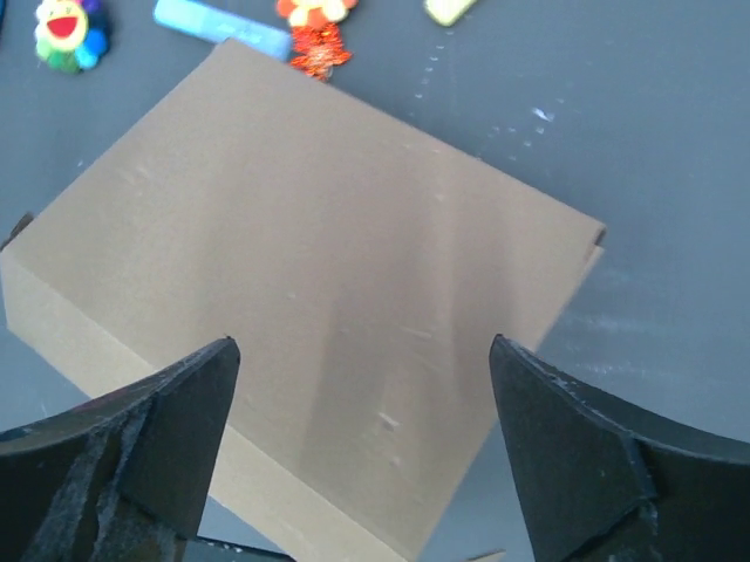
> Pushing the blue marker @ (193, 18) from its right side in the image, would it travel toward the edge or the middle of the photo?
the edge
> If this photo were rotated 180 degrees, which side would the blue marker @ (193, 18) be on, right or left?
right
